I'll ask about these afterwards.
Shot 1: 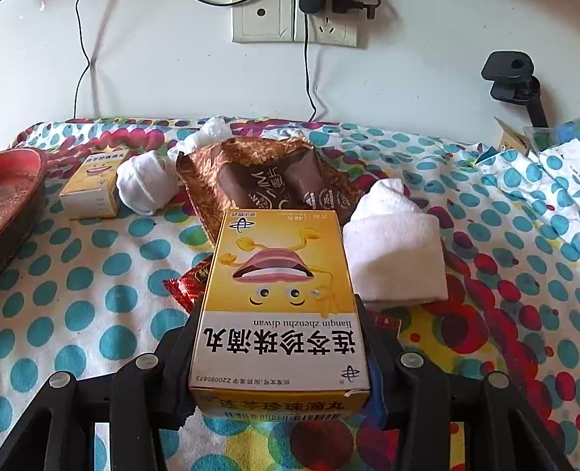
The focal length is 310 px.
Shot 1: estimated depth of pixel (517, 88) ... 29.8 centimeters
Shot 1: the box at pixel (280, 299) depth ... 9.8 centimeters
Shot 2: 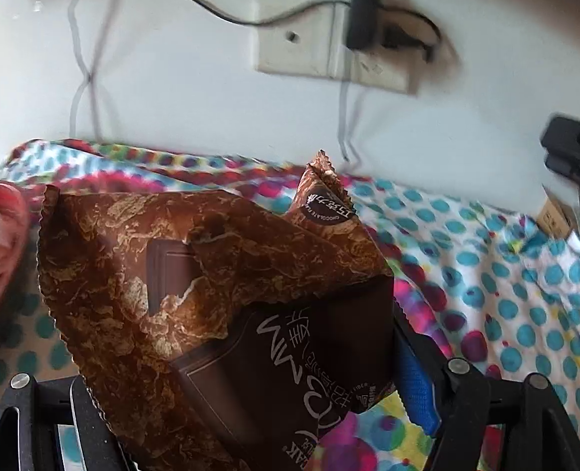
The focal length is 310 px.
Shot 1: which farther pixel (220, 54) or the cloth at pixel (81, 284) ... Pixel (220, 54)
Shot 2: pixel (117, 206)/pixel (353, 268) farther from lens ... Pixel (353, 268)
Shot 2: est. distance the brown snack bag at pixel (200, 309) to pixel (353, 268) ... 4.6 centimeters
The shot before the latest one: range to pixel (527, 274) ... 19.6 centimeters
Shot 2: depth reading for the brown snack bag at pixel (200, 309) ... 6.3 centimeters
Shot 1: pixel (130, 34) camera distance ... 34.6 centimeters
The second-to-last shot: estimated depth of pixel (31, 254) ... 19.7 centimeters
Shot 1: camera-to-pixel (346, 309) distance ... 9.5 centimeters
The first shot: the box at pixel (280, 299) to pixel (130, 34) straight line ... 47.4 centimeters
